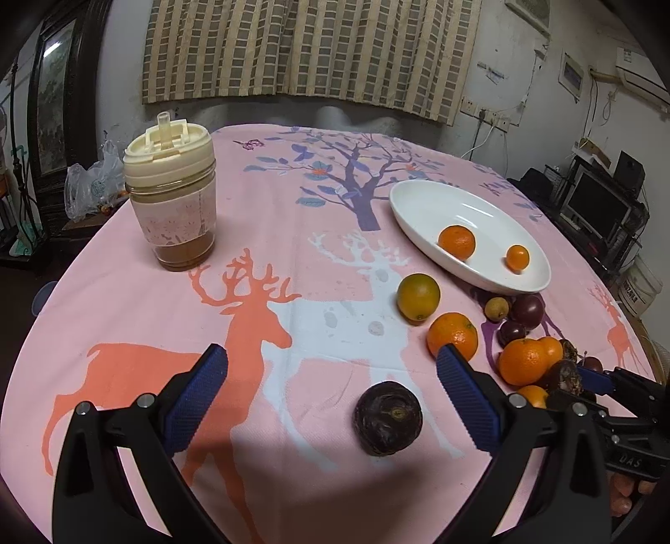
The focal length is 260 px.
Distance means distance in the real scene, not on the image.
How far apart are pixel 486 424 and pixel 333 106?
1205 mm

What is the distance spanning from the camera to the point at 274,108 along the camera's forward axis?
94.3 centimetres

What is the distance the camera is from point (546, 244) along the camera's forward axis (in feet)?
1.276

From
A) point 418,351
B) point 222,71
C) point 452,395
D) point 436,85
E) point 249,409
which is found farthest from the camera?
point 436,85

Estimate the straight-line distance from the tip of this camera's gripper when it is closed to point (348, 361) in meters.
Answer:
0.052

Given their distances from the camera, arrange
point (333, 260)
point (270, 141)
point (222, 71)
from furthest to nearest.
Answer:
1. point (222, 71)
2. point (270, 141)
3. point (333, 260)

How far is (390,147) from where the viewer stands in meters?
0.613

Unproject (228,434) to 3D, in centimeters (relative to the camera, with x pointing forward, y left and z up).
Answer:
(12.2, 6.0, -9.3)

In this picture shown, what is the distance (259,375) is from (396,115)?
1.224m

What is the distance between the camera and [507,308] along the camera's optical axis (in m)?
0.215

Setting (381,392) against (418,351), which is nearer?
(381,392)

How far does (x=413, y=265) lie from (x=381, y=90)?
998mm

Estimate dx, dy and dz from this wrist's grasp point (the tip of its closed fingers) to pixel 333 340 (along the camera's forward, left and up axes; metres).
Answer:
(0.055, -0.002, -0.013)

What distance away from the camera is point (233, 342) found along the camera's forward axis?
6.63 inches

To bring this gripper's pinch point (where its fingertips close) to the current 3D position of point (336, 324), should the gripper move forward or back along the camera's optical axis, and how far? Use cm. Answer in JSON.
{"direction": "forward", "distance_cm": 6.5}

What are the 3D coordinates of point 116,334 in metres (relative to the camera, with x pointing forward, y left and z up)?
(0.146, 0.169, -0.046)

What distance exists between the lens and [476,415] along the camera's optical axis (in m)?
0.070

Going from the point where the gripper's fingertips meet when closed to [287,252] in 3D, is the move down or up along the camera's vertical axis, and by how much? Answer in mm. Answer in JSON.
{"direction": "up", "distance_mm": 58}

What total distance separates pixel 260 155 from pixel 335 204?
220 millimetres

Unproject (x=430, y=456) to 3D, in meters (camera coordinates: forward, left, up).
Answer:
(0.125, -0.063, -0.115)

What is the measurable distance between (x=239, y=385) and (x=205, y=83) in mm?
1194

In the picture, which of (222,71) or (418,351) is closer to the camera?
(418,351)

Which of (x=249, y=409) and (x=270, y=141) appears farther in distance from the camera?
(x=270, y=141)

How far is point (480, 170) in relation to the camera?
2.253 feet

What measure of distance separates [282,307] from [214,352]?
0.335 feet

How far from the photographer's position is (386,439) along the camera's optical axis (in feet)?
0.380

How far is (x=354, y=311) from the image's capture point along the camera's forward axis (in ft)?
0.687
